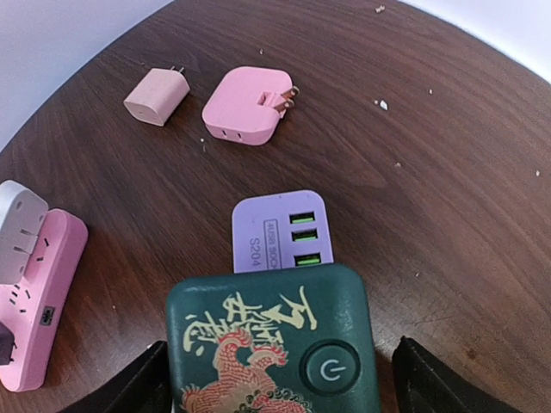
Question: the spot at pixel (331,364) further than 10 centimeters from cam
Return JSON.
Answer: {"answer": false}

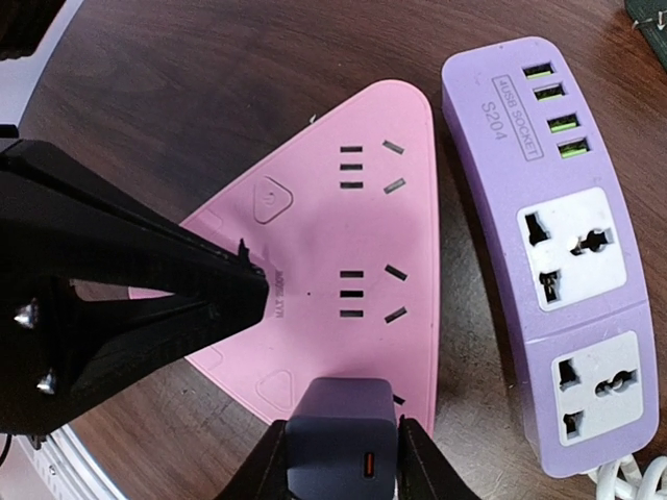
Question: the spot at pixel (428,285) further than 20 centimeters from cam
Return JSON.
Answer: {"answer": false}

